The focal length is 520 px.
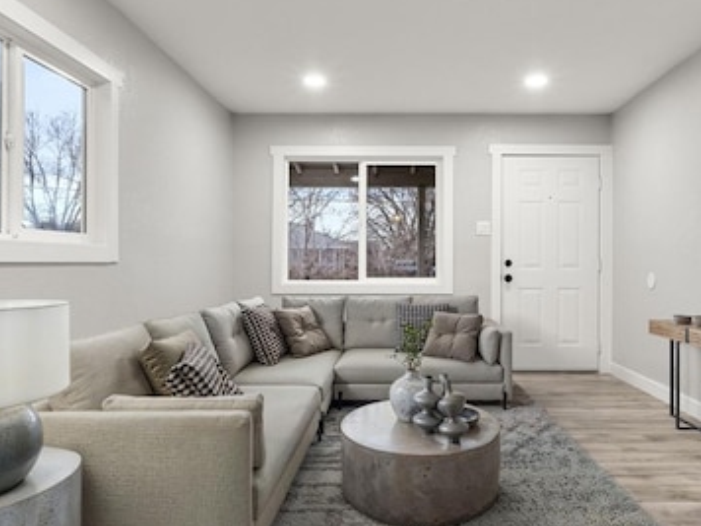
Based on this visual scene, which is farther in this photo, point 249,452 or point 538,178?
point 538,178

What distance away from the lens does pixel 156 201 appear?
360cm

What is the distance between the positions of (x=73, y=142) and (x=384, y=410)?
7.27 ft

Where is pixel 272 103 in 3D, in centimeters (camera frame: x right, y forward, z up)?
(-67, 480, 145)

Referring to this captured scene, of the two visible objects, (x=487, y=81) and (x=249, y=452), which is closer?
(x=249, y=452)

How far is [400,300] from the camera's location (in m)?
4.49

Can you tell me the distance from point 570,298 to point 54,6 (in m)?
4.49

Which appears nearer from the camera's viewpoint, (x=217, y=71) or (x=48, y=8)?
(x=48, y=8)

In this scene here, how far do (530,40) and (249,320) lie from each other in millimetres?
2720

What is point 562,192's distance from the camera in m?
4.87

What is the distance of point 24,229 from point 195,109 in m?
2.03

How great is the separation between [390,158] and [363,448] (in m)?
3.42

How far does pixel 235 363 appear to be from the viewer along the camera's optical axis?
11.2 feet

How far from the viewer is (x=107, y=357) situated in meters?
2.29

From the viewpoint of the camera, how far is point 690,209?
3439mm

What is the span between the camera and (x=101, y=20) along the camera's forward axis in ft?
9.80

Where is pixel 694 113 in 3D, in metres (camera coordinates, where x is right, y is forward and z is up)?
(2.45, 3.40, 1.06)

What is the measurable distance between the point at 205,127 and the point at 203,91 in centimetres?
29

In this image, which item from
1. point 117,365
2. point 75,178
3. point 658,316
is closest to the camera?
point 117,365

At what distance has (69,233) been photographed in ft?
9.56

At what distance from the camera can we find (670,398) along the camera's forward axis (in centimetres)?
349

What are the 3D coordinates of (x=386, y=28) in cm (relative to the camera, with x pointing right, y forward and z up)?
(24, 319, 145)

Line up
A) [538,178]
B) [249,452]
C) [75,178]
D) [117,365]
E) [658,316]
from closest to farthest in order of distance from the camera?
1. [249,452]
2. [117,365]
3. [75,178]
4. [658,316]
5. [538,178]
